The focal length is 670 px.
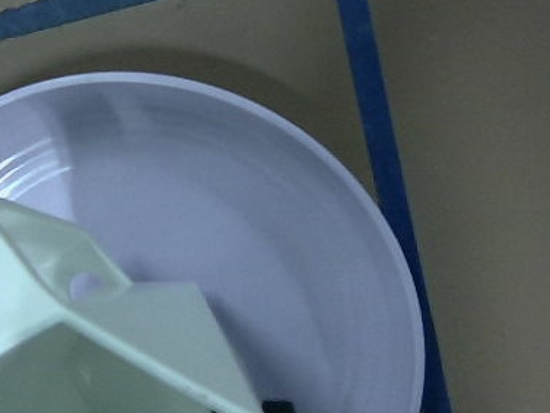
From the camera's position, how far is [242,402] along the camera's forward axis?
0.146 metres

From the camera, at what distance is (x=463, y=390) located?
0.854 ft

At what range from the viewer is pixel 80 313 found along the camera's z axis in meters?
0.135

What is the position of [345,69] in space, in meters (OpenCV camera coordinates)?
(0.024, -0.047, 0.231)

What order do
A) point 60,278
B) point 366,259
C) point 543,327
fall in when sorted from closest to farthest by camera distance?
1. point 60,278
2. point 366,259
3. point 543,327

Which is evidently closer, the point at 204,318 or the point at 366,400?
the point at 204,318

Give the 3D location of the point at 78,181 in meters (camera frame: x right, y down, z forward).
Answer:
(-0.069, -0.009, 0.232)

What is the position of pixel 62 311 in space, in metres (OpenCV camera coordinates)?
(-0.042, 0.021, 0.132)

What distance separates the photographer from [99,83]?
0.210 metres

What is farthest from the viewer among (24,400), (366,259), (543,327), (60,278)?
(543,327)

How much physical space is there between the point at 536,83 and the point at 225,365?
0.483ft

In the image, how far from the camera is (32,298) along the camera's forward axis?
0.434 ft

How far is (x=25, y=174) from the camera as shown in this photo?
0.229 meters

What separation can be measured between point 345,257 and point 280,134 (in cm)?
5.0

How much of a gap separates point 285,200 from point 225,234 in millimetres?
25

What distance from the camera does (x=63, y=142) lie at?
22.5 centimetres

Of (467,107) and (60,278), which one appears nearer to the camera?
(60,278)

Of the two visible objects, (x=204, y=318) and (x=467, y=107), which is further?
(x=467, y=107)

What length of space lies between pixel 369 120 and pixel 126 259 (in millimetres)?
99

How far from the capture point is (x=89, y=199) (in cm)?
23.4

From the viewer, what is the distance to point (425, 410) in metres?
0.262

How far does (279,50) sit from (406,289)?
0.090 m

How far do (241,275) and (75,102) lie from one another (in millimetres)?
84
